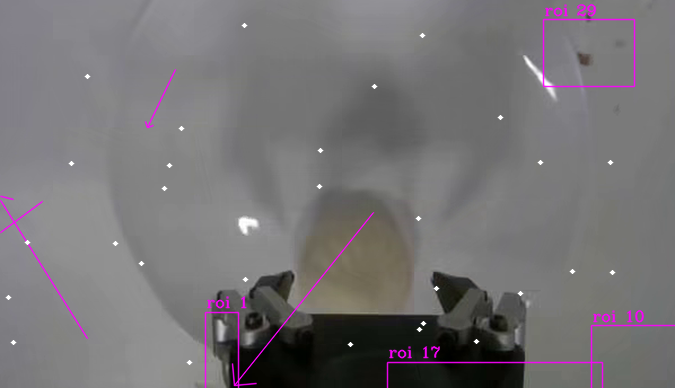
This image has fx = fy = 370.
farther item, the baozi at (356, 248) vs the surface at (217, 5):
baozi at (356, 248)
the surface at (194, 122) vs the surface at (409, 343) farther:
surface at (194, 122)
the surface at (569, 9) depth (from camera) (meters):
0.258
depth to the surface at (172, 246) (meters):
0.243
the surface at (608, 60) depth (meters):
0.265
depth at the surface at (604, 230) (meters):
0.283
